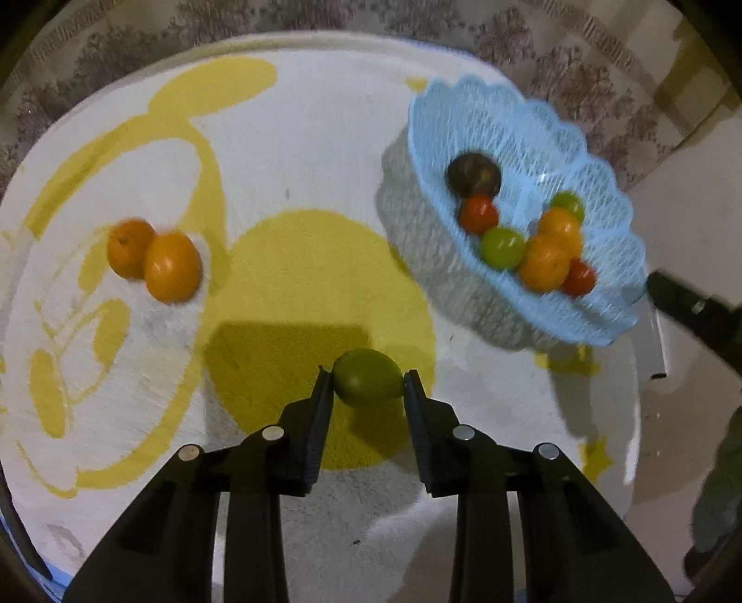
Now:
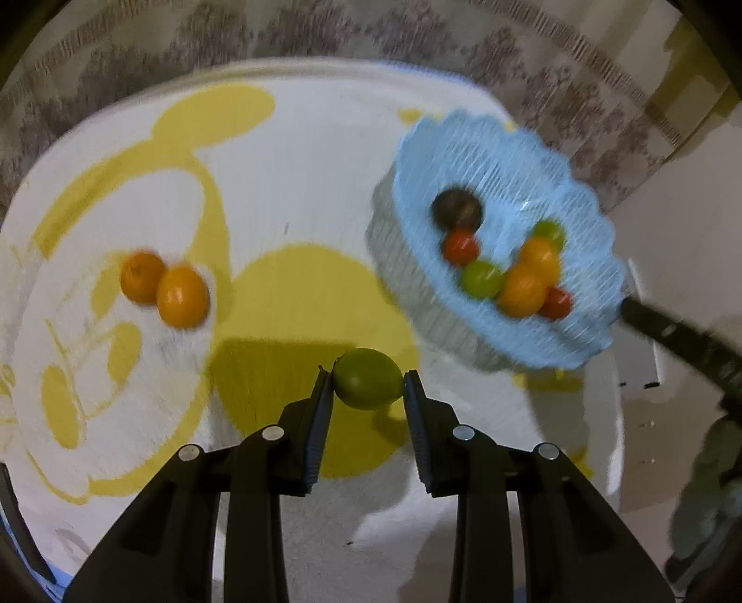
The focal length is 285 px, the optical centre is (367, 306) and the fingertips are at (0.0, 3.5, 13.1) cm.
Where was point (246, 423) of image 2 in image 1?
[240, 408]
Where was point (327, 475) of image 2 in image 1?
[331, 467]
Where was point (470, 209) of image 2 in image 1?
[488, 174]
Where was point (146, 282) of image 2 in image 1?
[133, 252]
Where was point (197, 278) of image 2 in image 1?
[188, 245]
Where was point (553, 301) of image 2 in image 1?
[577, 275]
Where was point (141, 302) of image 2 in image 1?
[128, 275]
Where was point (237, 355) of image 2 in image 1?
[232, 334]
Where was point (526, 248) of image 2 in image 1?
[545, 220]
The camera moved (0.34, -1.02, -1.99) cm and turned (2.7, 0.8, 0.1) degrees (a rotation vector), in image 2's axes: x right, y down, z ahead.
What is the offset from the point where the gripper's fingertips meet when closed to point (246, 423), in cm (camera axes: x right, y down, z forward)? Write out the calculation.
Same point in image 1: (240, 408)
Lens distortion: too large to triangulate
Estimated depth ≈ 15.5 cm
Right of the camera ≈ -7.5 cm
Down from the camera ≈ 7.3 cm
Offset = (right, down, depth) - fingertips = (-7.5, 7.3, 15.5) - (0.0, 3.5, 13.1) = (-7.5, 3.8, 2.4) cm
Between the fingers? no
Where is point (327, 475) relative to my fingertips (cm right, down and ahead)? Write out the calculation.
Same point in image 1: (331, 467)
Lens distortion: too large to triangulate
Estimated depth ≈ 15.3 cm
Right of the camera ≈ -2.5 cm
Down from the camera ≈ 10.5 cm
Offset = (right, down, depth) - fingertips = (-2.5, 10.5, 15.3) - (0.0, 3.5, 13.1) = (-2.5, 7.0, 2.2) cm
Between the fingers? no
